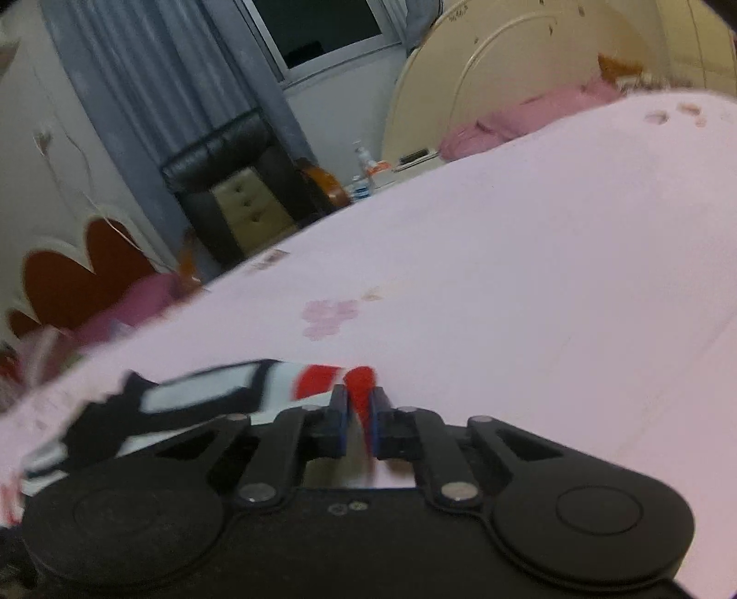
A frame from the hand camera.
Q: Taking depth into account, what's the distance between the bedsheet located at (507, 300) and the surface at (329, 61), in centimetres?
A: 150.5
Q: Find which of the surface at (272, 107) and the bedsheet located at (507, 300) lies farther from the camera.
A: surface at (272, 107)
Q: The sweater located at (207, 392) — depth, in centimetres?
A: 21.4
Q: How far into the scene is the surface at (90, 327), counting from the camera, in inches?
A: 54.7
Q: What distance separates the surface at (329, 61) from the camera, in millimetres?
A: 1188
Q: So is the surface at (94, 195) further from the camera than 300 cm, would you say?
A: No.
